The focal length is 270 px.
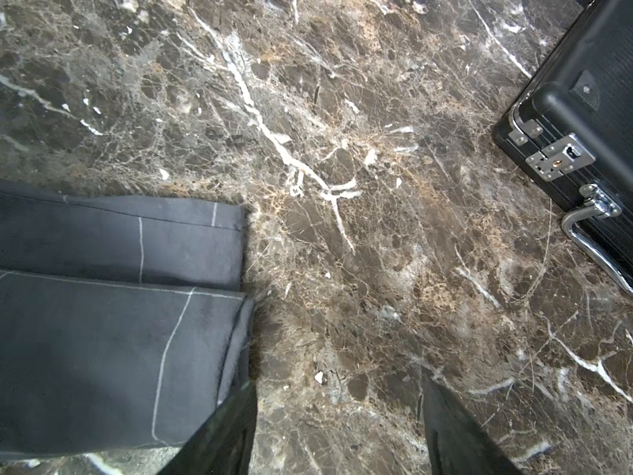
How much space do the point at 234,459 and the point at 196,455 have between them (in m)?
0.021

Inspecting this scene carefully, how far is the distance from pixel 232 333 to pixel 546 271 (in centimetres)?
26.9

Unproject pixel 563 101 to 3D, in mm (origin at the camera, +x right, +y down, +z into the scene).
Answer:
(181, -93, 183)

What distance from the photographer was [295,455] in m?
0.180

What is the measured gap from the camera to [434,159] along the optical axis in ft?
0.760

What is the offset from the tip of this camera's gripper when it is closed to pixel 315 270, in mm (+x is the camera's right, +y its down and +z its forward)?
(-8, -28, 110)

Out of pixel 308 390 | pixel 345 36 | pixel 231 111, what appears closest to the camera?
pixel 308 390

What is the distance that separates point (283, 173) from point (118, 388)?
0.167 meters

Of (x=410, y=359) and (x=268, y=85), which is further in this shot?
(x=268, y=85)

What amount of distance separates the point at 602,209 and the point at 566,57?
0.115m

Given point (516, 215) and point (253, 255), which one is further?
point (516, 215)

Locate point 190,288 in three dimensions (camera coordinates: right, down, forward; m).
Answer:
(-0.082, 0.032, 0.182)

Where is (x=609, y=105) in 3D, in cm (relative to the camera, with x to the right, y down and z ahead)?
(22.0, -9.3, 18.4)

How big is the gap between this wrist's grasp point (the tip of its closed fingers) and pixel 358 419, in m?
0.119

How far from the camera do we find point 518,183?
23.7 cm

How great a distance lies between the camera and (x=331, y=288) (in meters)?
0.203

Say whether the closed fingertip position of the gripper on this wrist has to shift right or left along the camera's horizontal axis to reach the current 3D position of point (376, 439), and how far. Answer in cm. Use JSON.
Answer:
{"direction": "right", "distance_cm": 3.6}

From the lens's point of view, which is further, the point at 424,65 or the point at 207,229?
the point at 424,65

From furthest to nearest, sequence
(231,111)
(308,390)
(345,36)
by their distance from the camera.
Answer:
(345,36) → (231,111) → (308,390)

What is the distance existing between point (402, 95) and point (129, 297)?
25.8cm

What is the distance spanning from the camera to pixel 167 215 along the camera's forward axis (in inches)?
7.86

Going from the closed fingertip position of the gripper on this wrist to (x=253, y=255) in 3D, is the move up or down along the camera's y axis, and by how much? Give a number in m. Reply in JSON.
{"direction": "up", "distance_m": 0.040}

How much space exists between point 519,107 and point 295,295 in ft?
0.753

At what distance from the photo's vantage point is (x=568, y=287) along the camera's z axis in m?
0.223

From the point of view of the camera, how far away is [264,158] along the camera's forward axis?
0.215 metres

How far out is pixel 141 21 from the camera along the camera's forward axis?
223 mm

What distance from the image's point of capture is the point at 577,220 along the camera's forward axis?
21.4 cm
